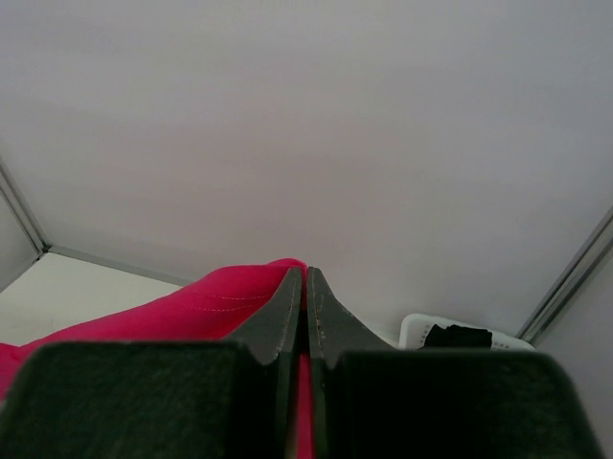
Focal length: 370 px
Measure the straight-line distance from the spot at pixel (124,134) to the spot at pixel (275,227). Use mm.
333 millimetres

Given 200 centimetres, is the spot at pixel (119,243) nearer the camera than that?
yes

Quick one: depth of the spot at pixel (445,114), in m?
0.524 metres

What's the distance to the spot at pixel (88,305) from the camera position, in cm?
85.4 centimetres

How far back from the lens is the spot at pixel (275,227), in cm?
74.4 centimetres

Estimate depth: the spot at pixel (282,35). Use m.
0.519 metres

